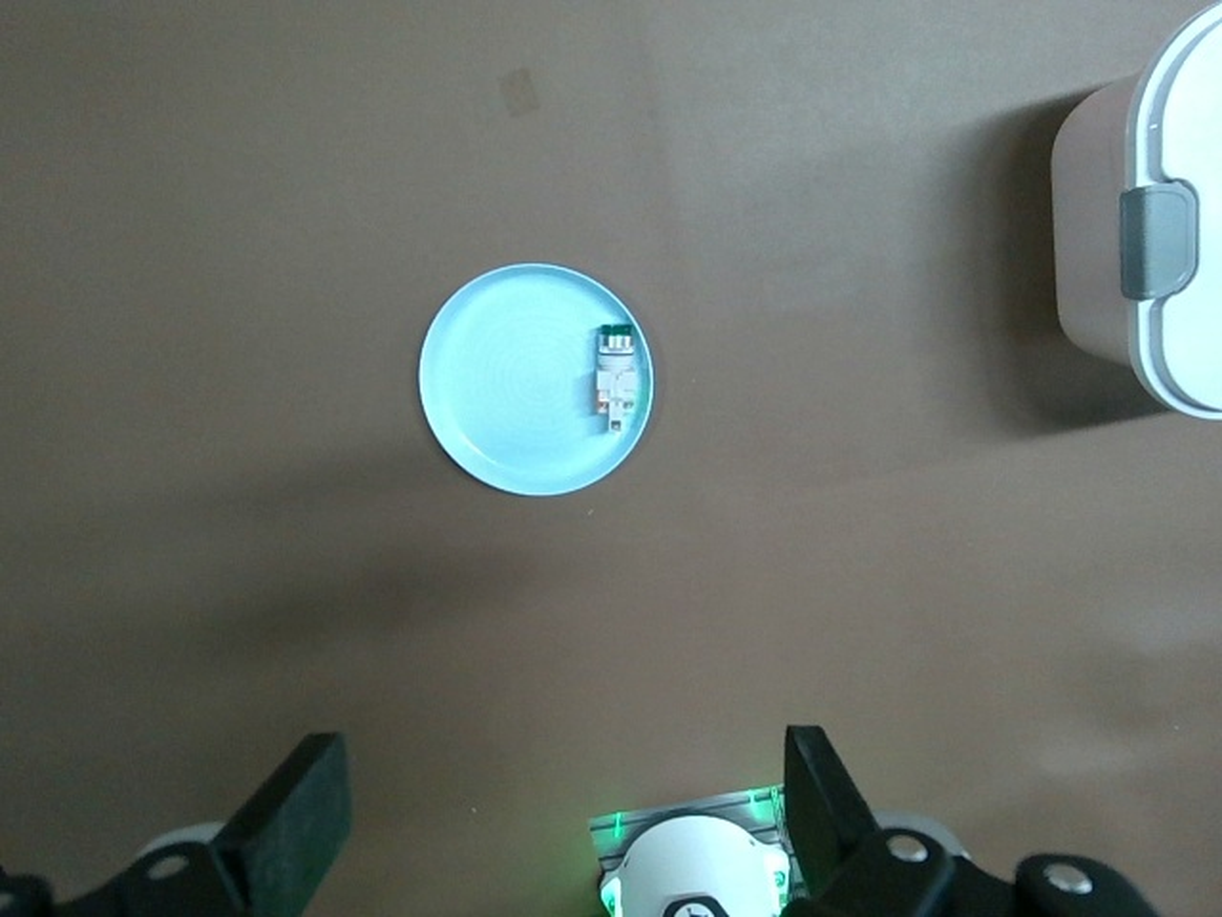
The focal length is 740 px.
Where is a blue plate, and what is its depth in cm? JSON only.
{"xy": [505, 375], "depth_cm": 59.6}
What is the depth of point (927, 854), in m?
0.10
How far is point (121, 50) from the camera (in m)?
0.53
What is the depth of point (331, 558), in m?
0.64
